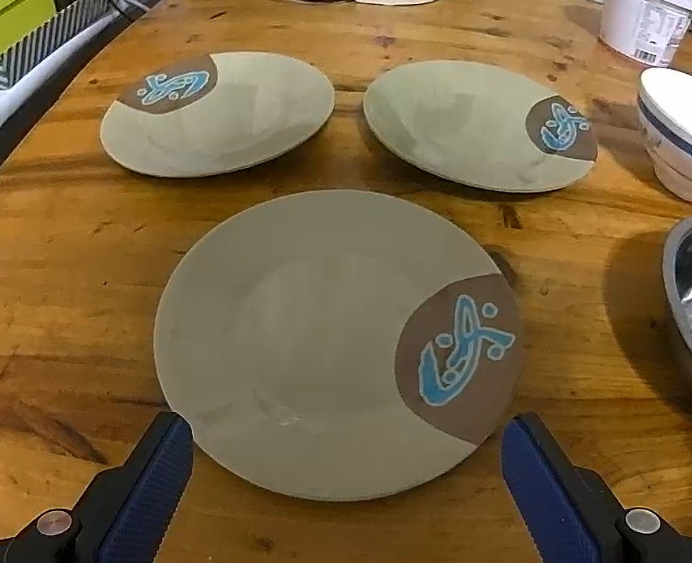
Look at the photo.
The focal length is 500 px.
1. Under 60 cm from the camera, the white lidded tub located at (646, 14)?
yes
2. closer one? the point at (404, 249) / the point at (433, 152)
the point at (404, 249)
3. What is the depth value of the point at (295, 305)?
21.3 cm
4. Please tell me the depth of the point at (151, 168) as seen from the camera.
25.6 cm
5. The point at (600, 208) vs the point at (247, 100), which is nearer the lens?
the point at (600, 208)
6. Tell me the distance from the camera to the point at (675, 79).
27.5 cm
